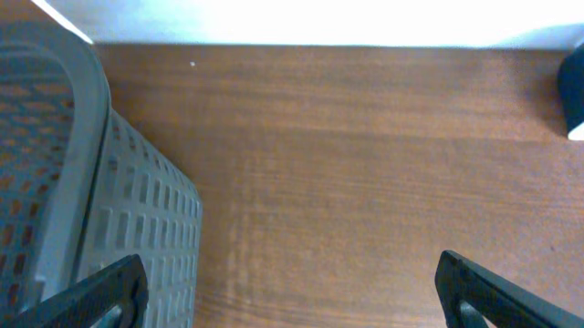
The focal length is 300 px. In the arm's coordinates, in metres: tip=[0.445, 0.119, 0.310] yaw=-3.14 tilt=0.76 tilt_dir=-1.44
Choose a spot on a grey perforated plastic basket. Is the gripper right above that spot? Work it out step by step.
Grey perforated plastic basket: at (129, 205)
Where the gripper would land: (319, 259)
Gap right in the image ≈ -0.141 m
Gap up in the image ≈ 0.040 m
Image right, in the arm's axes = (cos(yaw), sin(yaw)) = (cos(-3.14), sin(-3.14)) = (-1.000, -0.002)
Image up, in the arm's axes = (-sin(yaw), cos(yaw)) = (0.002, -1.000)
Move = gap right * image right + gap up * image up = -0.141 * (-1.000, -0.002) + 0.040 * (0.002, -1.000) = (0.141, -0.040) m
Target = tip + move = (0.445, 0.119) + (0.141, -0.040) = (0.586, 0.079) m
Distance to move = sqrt(0.141^2 + (-0.040)^2) = 0.147 m
Lined up (within 0.02 m)? 0.147 >= 0.02, so no
